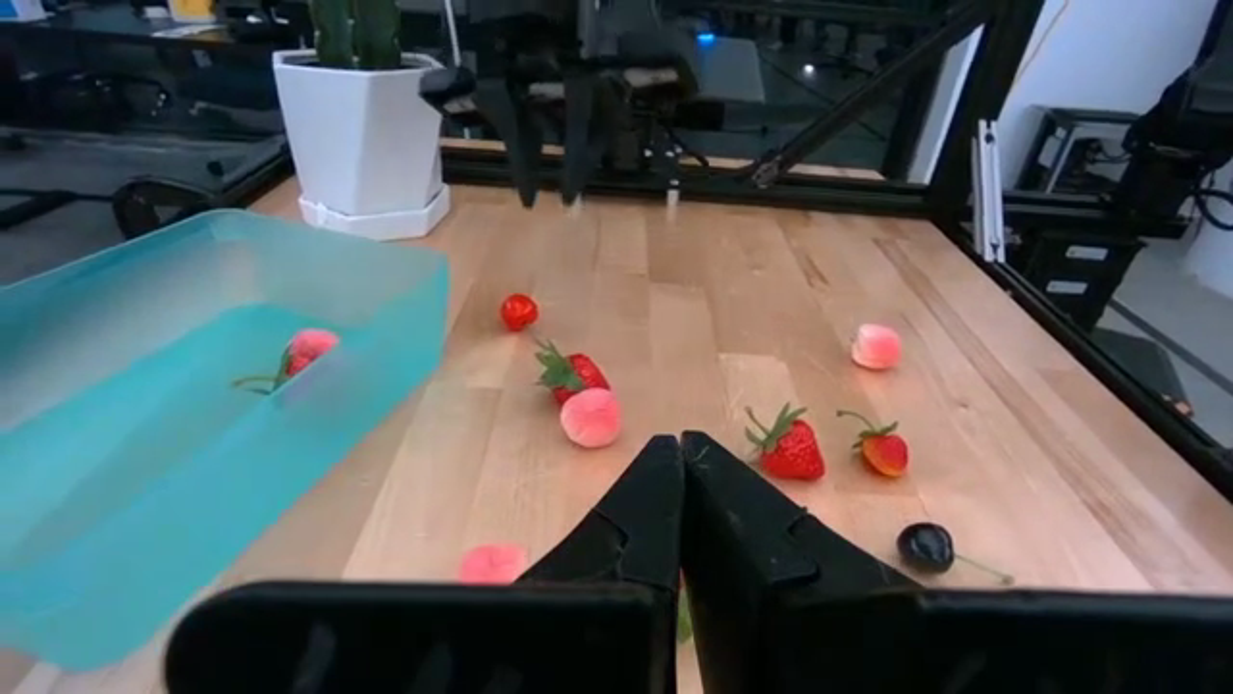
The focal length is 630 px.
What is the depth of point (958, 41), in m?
0.617
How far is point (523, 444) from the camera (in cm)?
34.9
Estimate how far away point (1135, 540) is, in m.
0.323
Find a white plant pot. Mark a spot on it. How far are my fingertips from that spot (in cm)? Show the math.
Where the fingertips would meet: at (680, 463), depth: about 11.0 cm
White plant pot: at (361, 122), depth: about 48.5 cm
Ahead = object depth - fingertip depth = 48.5 - 11.0 = 37.5 cm
Right of the fingertips: about -21.4 cm
Down from the fingertips: about -20.0 cm
Total distance = sqrt(ahead^2 + right^2 + down^2) = sqrt(37.5^2 + (-21.4)^2 + (-20.0)^2) = 47.6 cm
